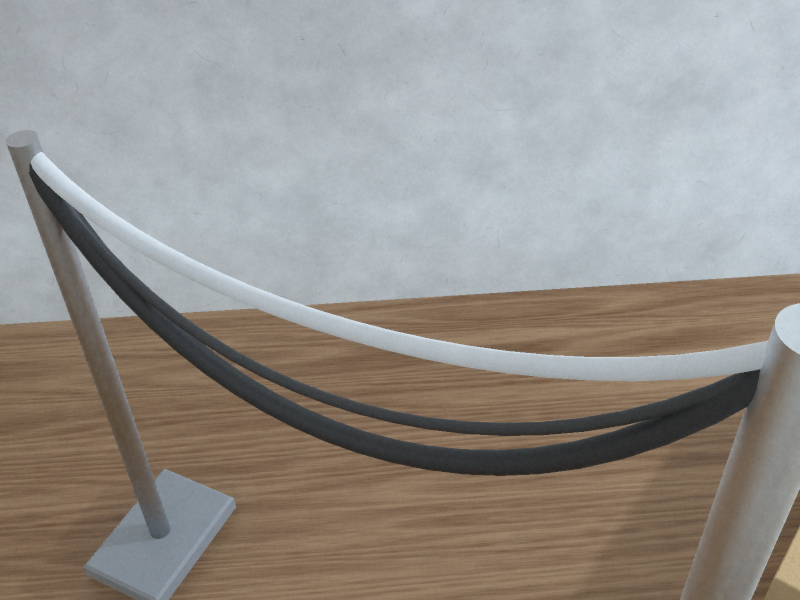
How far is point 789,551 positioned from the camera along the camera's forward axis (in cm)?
57.0

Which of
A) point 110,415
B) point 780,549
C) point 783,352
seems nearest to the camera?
point 783,352

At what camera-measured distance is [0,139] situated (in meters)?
0.890

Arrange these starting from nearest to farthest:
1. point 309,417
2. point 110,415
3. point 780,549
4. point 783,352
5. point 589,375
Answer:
point 783,352, point 589,375, point 309,417, point 110,415, point 780,549

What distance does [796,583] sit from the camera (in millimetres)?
555

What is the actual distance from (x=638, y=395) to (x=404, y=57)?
14.42 inches

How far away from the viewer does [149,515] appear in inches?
24.56

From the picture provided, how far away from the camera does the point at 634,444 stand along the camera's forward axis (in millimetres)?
367

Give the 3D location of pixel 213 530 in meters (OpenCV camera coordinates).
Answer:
(-0.129, 0.159, 0.653)

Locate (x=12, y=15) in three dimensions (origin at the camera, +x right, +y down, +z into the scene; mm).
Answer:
(-331, -243, 808)

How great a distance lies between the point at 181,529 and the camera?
0.648 meters

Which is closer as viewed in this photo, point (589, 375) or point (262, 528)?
point (589, 375)

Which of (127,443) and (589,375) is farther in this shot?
(127,443)

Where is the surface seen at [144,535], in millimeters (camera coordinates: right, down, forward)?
(-174, 160, 645)

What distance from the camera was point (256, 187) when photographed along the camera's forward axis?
0.947 m

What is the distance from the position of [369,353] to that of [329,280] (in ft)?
0.872

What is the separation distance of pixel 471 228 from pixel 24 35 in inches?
18.33

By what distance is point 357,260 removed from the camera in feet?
3.348

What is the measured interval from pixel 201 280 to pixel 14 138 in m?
0.107

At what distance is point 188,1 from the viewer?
2.658 feet

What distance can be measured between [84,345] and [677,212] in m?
0.686

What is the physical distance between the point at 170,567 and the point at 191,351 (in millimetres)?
219

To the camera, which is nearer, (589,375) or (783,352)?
(783,352)
